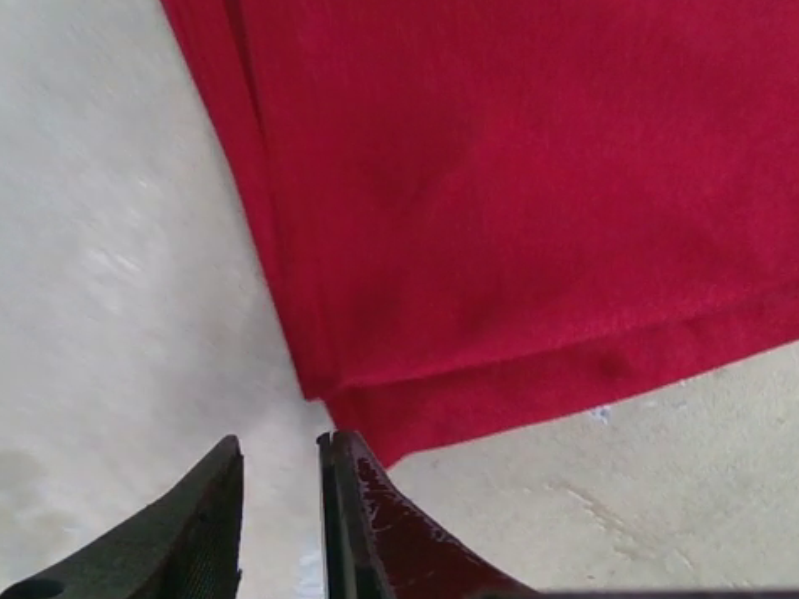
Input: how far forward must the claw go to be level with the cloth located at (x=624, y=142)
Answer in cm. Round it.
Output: 5
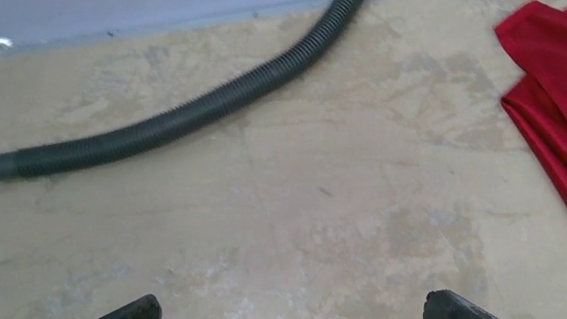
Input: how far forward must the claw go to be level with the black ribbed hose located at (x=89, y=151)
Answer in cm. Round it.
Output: 20
